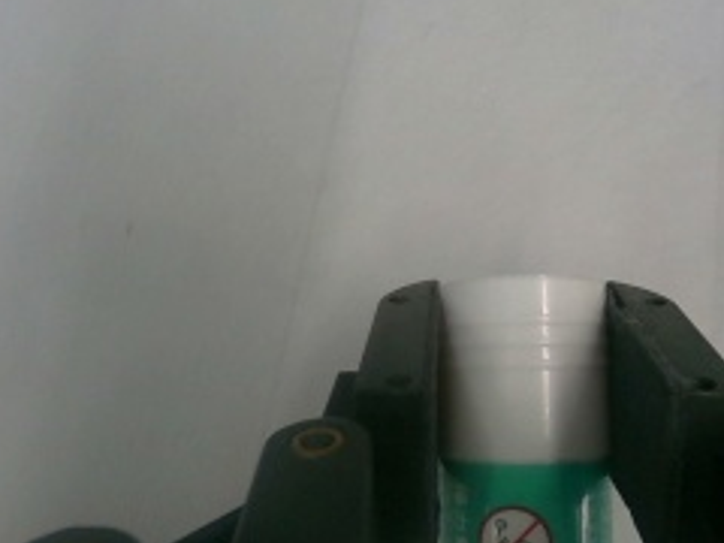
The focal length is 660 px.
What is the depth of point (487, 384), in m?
0.092
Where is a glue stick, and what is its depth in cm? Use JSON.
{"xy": [523, 354], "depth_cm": 9.3}
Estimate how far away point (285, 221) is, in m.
0.142
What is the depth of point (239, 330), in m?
0.135
